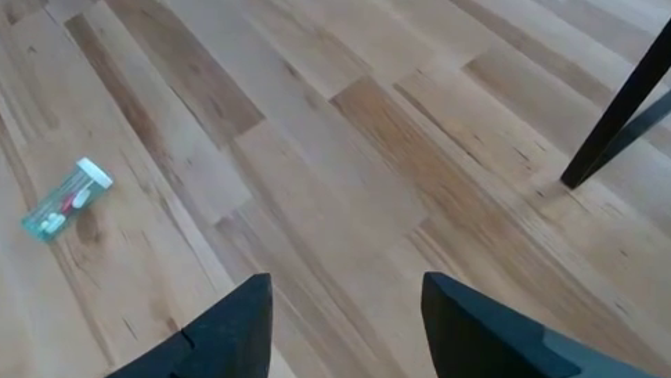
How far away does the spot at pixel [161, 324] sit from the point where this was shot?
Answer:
27.4cm
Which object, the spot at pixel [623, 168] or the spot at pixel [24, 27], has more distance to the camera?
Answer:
the spot at pixel [24, 27]
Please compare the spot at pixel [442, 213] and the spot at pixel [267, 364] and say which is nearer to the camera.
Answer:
the spot at pixel [267, 364]
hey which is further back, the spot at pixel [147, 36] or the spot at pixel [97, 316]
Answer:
the spot at pixel [147, 36]
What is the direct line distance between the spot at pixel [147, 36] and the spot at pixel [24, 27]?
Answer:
13.8cm
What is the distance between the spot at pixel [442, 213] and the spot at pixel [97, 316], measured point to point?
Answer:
23.5cm
